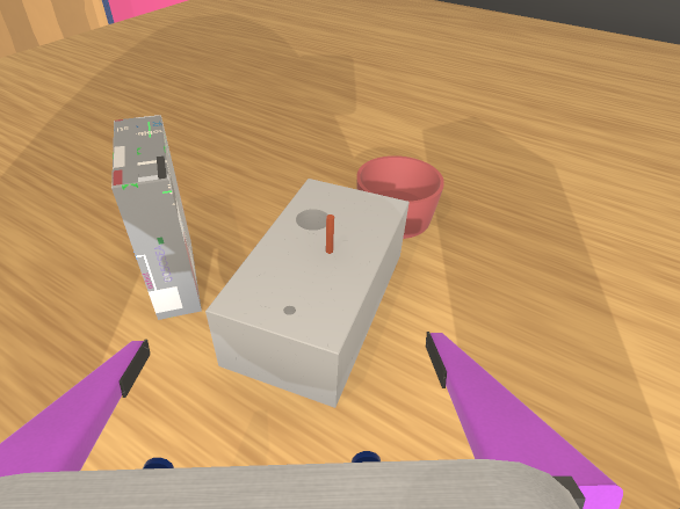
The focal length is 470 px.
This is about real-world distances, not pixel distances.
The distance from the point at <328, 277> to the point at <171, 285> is 9 cm.
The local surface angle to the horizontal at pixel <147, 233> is 90 deg.
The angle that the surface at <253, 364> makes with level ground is 90 deg.
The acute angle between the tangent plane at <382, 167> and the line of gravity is 6 deg.
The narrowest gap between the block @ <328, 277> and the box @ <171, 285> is 3 cm.
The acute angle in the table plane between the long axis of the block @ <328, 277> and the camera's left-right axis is 70 deg.
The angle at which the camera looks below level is 41 deg.
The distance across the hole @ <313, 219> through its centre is 2 cm.
